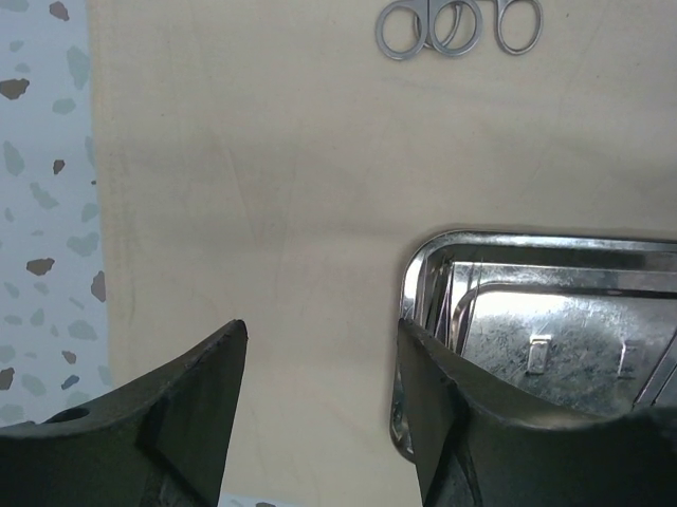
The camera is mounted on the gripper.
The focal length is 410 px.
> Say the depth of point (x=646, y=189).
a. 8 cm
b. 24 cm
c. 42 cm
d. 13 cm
b
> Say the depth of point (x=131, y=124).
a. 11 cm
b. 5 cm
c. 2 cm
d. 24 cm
d
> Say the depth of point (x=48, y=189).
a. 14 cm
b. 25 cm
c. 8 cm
b
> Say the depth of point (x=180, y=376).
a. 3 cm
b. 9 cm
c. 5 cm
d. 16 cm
b
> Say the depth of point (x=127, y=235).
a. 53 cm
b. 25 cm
b
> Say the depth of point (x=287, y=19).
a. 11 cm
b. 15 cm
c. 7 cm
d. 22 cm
d
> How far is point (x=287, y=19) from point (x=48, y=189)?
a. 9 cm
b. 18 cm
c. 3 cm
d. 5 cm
b
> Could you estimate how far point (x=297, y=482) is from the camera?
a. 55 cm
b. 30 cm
b
